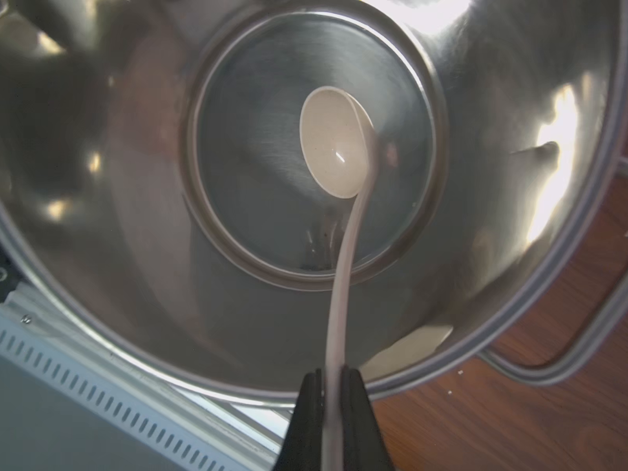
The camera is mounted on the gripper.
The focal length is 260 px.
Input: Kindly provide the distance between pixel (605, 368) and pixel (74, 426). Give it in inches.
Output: 23.7 inches
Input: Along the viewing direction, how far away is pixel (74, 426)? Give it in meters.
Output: 0.317 meters
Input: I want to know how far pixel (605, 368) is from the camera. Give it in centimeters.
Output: 27.3 centimeters
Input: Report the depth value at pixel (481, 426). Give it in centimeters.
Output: 28.8 centimeters
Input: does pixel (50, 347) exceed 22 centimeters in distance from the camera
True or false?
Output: True
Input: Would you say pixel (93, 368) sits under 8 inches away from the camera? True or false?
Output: False
